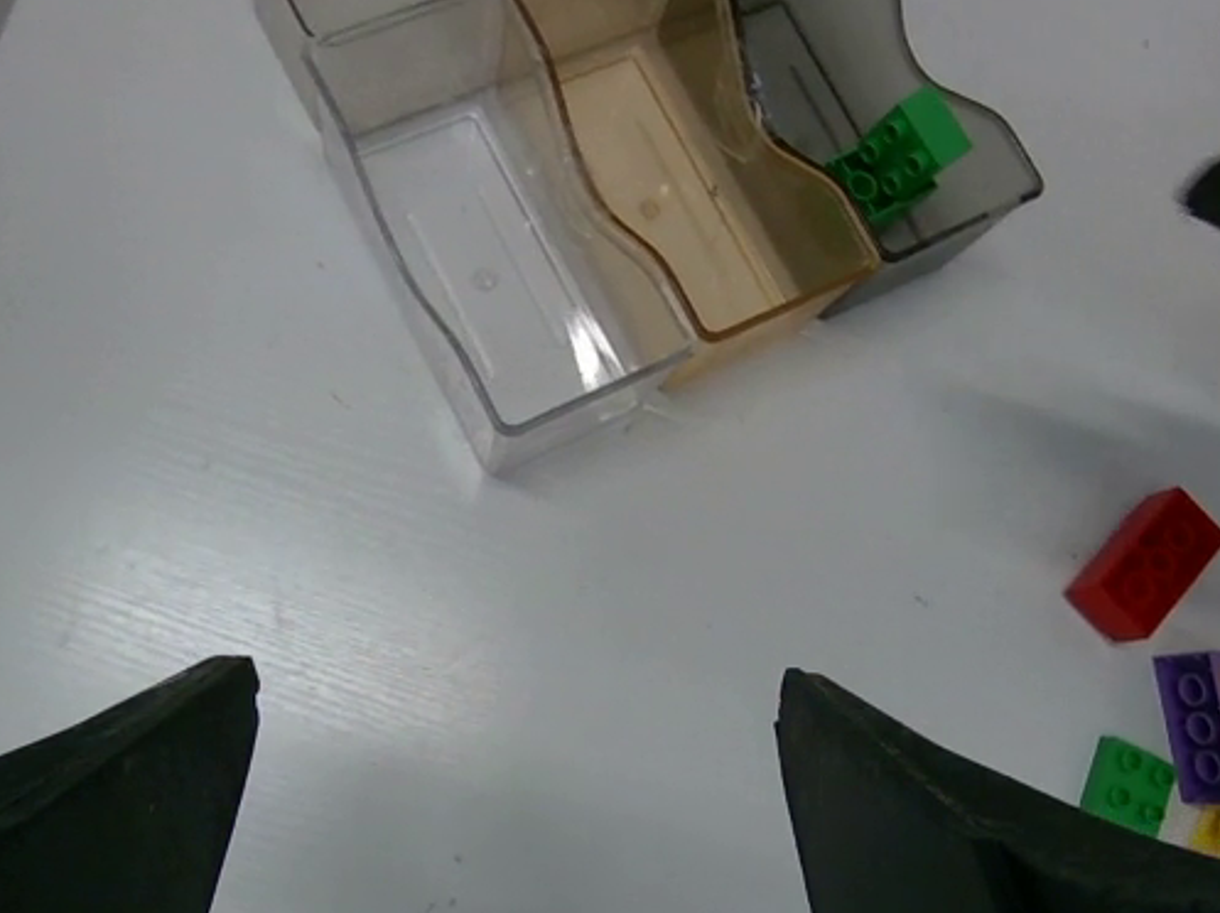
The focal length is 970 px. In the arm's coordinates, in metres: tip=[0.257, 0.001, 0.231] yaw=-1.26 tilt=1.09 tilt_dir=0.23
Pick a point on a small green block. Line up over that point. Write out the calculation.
Small green block: at (1130, 784)
Where the gripper would land: (436, 739)
Offset right in the picture: about 0.288 m
Offset up in the picture: about -0.014 m
Picture right, in the arm's axes = (cos(yaw), sin(yaw)) = (cos(-1.26), sin(-1.26)) = (0.306, -0.952)
Picture up, in the arm's axes = (-sin(yaw), cos(yaw)) = (0.952, 0.306)
Move = offset right * picture right + offset up * picture up = 0.288 * (0.306, -0.952) + (-0.014) * (0.952, 0.306) = (0.075, -0.278) m
Target = tip + move = (0.257, 0.001) + (0.075, -0.278) = (0.332, -0.277) m
Length of the move = sqrt(0.075^2 + (-0.278)^2) = 0.288 m
Lined up already (within 0.02 m)? 0.288 >= 0.02, so no
